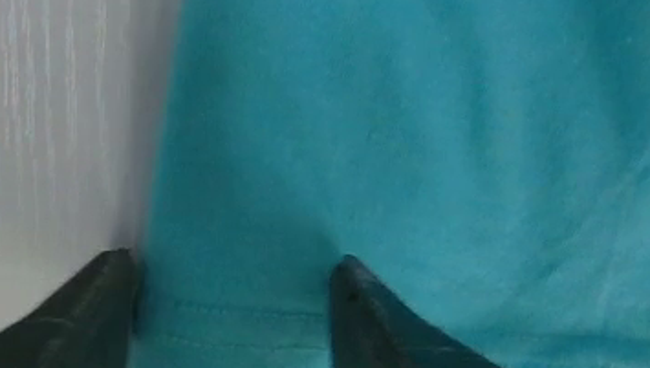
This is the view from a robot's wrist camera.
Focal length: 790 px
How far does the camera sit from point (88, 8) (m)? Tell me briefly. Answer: Measured from the camera, point (88, 8) is 0.129 m away.
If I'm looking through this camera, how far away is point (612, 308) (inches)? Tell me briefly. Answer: Relative to the camera, point (612, 308) sits at a depth of 6.9 in.
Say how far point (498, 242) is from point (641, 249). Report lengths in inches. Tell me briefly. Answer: The distance from point (498, 242) to point (641, 249) is 1.2 in.
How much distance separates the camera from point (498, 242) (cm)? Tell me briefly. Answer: Looking through the camera, point (498, 242) is about 16.2 cm away.
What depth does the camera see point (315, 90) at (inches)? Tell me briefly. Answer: The z-distance from the camera to point (315, 90) is 5.6 in.
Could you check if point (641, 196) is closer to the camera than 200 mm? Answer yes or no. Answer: Yes
